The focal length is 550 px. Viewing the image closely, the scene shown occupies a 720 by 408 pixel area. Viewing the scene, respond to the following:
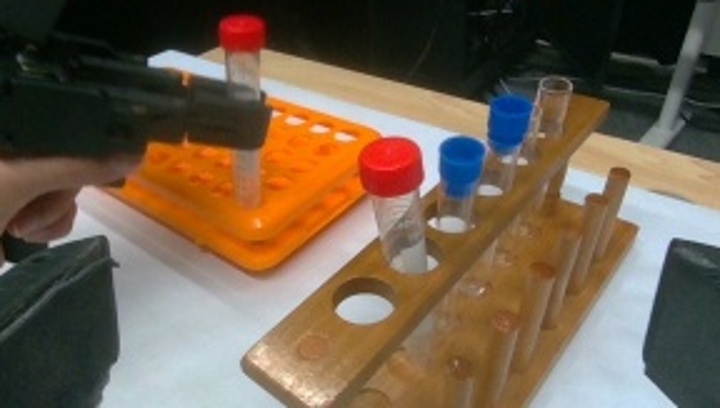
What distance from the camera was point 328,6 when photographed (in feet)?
5.291

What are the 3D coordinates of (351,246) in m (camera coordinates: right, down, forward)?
(-0.006, 0.027, 0.345)

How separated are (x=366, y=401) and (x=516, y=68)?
2.013 metres

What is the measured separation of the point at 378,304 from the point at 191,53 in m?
1.398

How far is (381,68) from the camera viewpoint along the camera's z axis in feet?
5.751

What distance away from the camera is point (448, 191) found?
0.207 metres

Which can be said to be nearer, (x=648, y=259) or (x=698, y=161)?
(x=648, y=259)

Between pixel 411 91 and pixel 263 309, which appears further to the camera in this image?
pixel 411 91

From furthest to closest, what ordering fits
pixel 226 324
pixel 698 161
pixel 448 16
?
pixel 448 16, pixel 698 161, pixel 226 324

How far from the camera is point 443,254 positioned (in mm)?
209

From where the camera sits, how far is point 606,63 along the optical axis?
159.5 cm

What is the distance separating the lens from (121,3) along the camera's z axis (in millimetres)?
1268

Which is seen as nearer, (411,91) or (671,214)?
(671,214)

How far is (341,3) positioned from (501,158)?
4.842 feet

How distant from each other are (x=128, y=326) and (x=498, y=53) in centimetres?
184.0

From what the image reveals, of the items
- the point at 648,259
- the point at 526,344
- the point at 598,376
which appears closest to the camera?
the point at 526,344

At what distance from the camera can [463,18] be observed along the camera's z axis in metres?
1.663

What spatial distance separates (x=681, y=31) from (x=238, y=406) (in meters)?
2.173

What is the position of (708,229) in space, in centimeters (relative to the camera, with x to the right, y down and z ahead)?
(21.3, 1.6, 34.6)

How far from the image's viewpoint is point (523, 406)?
236mm

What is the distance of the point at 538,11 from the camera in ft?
6.764

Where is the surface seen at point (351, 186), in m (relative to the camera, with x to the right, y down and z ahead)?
(-0.006, -0.011, 0.364)

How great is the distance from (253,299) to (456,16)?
1.507 meters
